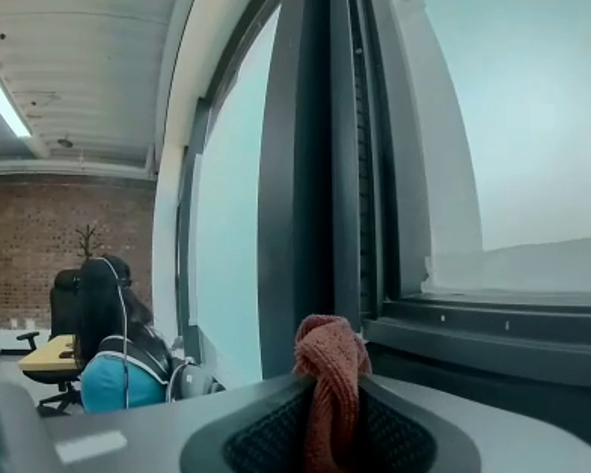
### Check whether the distance from the camera to point x=404, y=145 is below 11 cm.
no

### Could you tell me how far apart the cloth at pixel x=326, y=446 and point x=240, y=396 really are in cm? Answer in a sentence.
Going straight from the cloth at pixel x=326, y=446 to point x=240, y=396 covers 4.1 cm.

### Which is at less depth: point x=186, y=332 or the cloth at pixel x=326, y=446? Answer in a sentence.
Comparing point x=186, y=332 and the cloth at pixel x=326, y=446, the smaller distance from the camera belongs to the cloth at pixel x=326, y=446.

### Give the depth of point x=291, y=198 relative to the camera. Give it in cm. Answer in a sentence.
The estimated depth of point x=291, y=198 from the camera is 17.8 cm.

### Which has more distance from the camera: point x=472, y=326 or point x=380, y=139? Answer in a sentence.
As for point x=380, y=139 and point x=472, y=326, the farther away is point x=380, y=139.

### What is the distance between the camera and point x=528, y=347 in cm? Tell me briefly.
In camera coordinates, point x=528, y=347 has a depth of 5.9 cm.

### Can you tell how far point x=240, y=396 is from the camera in cm? Answer in a sentence.
By my estimate, point x=240, y=396 is 7.1 cm from the camera.

